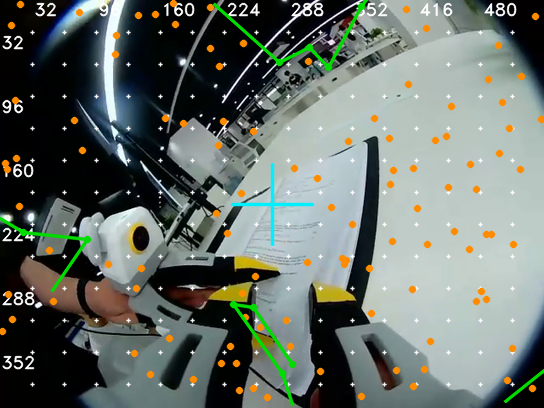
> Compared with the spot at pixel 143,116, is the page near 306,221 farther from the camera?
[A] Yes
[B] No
B
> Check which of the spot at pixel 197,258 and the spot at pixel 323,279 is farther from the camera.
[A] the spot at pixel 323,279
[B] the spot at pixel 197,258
B
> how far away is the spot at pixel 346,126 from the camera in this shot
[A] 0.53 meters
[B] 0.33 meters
B
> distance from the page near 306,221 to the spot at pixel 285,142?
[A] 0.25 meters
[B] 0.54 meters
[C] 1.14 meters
B
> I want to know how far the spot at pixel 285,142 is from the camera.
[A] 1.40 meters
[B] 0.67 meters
B
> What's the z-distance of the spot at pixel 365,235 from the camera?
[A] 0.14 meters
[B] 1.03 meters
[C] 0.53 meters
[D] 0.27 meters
A
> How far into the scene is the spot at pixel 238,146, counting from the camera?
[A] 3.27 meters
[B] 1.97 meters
A
